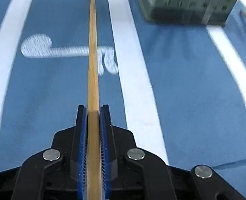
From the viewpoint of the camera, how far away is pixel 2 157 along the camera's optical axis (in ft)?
0.470

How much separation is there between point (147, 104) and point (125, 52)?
0.064m

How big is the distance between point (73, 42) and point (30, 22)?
0.062 metres

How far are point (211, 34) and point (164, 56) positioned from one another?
0.294ft

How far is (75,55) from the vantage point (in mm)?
208

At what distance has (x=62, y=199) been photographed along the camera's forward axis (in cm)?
6.9

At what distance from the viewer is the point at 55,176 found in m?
0.072

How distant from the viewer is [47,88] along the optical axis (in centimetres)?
18.3

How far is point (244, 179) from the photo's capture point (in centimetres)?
16.5

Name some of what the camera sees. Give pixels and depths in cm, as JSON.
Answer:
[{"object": "chopstick", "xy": [93, 75], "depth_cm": 14.4}]

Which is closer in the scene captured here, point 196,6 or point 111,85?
point 111,85

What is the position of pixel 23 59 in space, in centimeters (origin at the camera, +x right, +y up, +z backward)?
(-9.7, 3.8, -19.4)

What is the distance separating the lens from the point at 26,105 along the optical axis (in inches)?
6.71

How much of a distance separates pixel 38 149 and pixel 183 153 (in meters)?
0.114

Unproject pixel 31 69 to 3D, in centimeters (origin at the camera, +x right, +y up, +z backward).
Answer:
(-8.6, 2.7, -19.0)

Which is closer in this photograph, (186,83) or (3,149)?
(3,149)

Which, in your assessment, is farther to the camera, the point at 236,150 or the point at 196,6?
the point at 196,6

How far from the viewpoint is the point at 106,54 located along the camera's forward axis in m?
0.214
